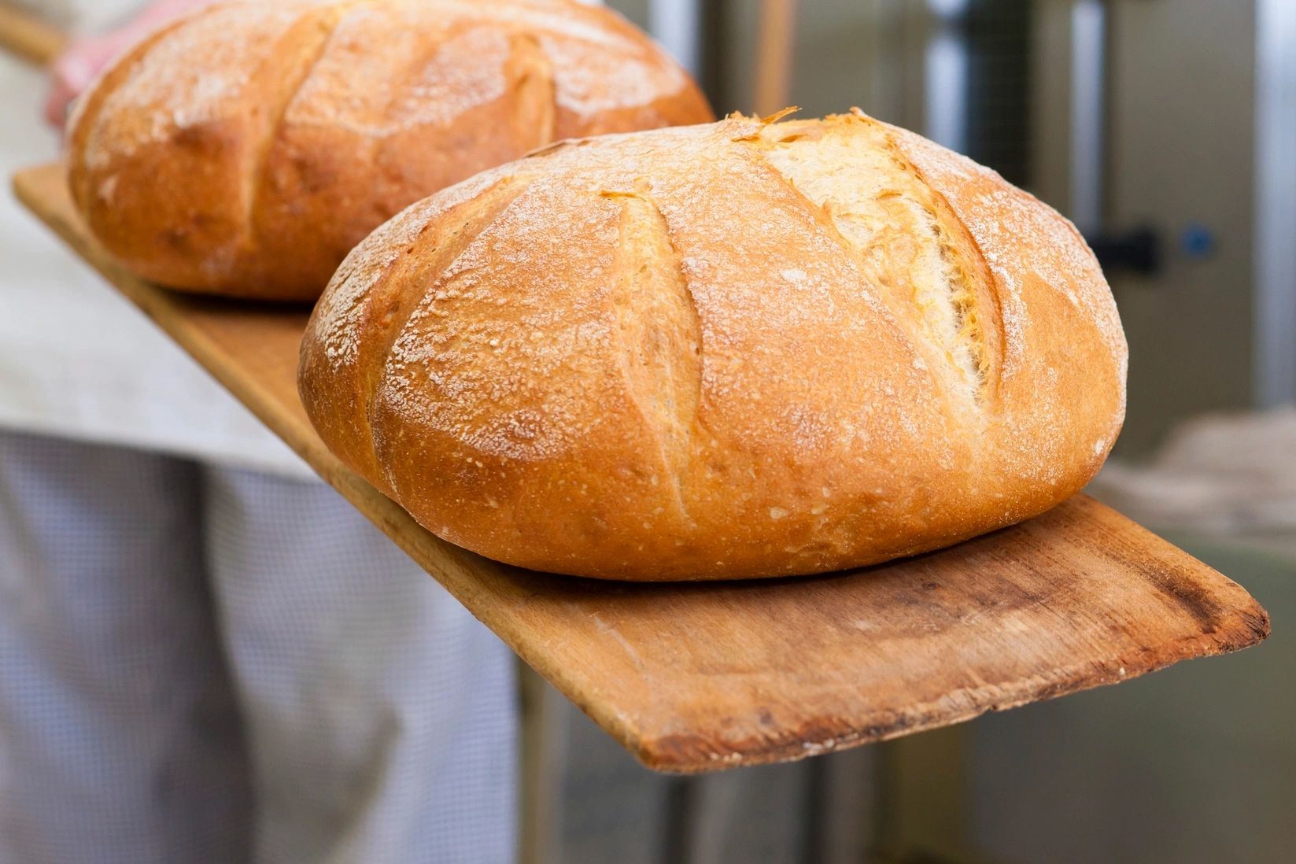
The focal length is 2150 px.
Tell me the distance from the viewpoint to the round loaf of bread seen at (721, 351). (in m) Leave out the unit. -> 0.73
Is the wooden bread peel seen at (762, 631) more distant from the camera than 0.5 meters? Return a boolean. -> true
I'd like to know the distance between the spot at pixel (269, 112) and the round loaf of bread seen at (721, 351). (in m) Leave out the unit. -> 0.35
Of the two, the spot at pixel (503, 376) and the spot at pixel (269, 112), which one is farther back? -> spot at pixel (269, 112)
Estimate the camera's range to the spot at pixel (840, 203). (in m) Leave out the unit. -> 0.79
